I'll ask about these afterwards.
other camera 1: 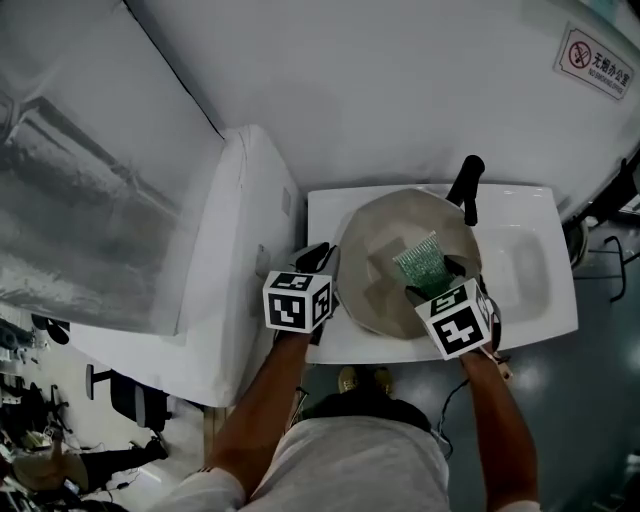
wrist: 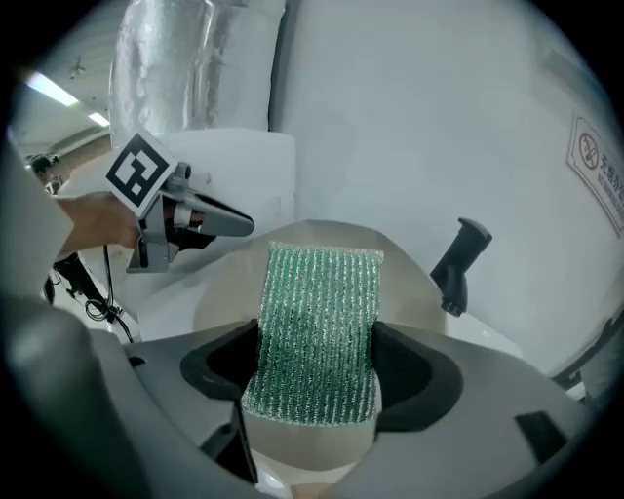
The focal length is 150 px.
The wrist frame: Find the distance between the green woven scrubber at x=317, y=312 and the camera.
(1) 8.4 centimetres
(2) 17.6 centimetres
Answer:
1
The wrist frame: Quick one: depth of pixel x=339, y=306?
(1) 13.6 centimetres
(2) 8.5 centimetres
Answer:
2
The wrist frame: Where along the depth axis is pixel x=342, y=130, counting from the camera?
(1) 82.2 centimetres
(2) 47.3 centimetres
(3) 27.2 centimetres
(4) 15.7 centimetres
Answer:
3
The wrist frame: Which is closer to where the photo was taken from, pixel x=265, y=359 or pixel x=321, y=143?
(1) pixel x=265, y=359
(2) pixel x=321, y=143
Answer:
1
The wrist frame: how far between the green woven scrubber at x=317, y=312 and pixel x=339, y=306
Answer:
1.4 centimetres.
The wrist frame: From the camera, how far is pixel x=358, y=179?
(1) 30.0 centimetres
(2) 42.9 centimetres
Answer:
1
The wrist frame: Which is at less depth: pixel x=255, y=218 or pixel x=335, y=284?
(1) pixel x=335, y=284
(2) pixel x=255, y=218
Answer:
1
